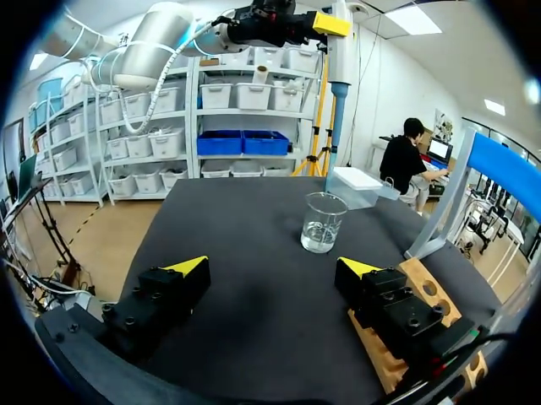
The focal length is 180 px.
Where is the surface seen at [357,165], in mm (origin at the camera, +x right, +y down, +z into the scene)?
(1307, -488, 2536)

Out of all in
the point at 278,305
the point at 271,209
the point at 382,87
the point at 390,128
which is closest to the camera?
the point at 278,305

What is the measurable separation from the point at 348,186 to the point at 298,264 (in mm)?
238

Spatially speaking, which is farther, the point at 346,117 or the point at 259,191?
the point at 346,117

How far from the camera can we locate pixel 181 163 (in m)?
1.791

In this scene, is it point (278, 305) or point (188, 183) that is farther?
point (188, 183)

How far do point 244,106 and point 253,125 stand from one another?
0.639 m

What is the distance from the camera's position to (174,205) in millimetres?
360

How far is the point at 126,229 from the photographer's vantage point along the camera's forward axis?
1231 millimetres

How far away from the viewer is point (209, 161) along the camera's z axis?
1842mm

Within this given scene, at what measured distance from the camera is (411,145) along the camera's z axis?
1.196 m

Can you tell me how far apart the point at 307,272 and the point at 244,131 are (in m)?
2.008

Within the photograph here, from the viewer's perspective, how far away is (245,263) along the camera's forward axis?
0.804ft

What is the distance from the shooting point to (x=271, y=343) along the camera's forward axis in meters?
0.141

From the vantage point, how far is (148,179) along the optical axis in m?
1.520

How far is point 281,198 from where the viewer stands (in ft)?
1.404

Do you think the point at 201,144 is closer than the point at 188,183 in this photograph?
No

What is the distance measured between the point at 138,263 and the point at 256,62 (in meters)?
1.703

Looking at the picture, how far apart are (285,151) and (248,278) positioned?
1.528m

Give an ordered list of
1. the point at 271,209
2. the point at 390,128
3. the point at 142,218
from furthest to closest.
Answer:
the point at 390,128, the point at 142,218, the point at 271,209

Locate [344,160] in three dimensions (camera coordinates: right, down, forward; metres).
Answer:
(1.032, -0.534, 2.439)

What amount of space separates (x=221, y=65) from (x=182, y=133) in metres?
0.729

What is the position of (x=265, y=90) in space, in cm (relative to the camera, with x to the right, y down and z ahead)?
(-6.9, -89.3, 130.6)
